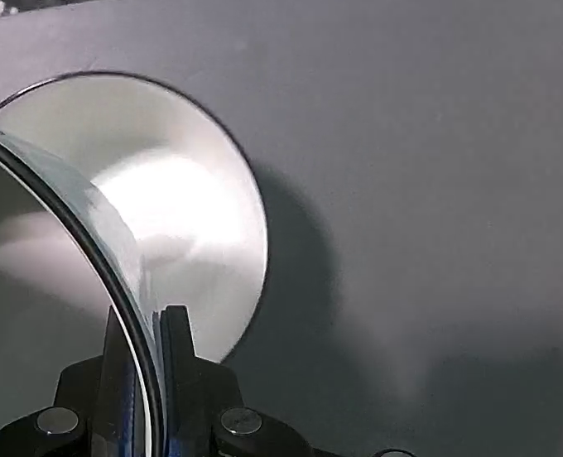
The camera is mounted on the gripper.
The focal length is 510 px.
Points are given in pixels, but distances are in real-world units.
- Euclidean distance the spot at (445, 354) to the spot at (2, 60): 23.3 cm.
- camera-to-spot at (177, 194) distance: 17.1 cm.
- the spot at (166, 18) z-depth: 20.0 cm.
- the spot at (177, 194) to the spot at (166, 18) dist: 8.2 cm.
- 3D distance between the spot at (180, 121) and the spot at (184, 190): 2.3 cm.
- depth reading for the spot at (180, 121): 16.4 cm.
- the spot at (184, 190) z distance from camera: 17.0 cm.
